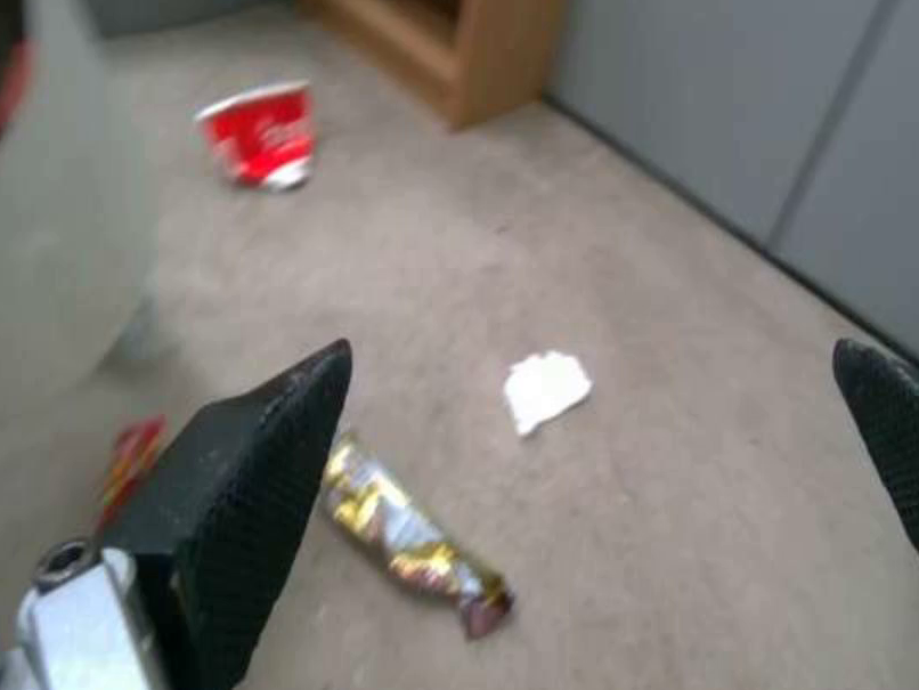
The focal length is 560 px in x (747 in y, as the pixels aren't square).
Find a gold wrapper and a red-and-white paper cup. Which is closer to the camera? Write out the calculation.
Gold wrapper: at (365, 498), depth ≈ 45.7 cm
Red-and-white paper cup: at (258, 130), depth ≈ 72.0 cm
Comparison: 45.7 < 72.0
Closer to the camera: gold wrapper
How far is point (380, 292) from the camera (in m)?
0.672
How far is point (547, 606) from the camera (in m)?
0.475
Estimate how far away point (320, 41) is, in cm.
106.0
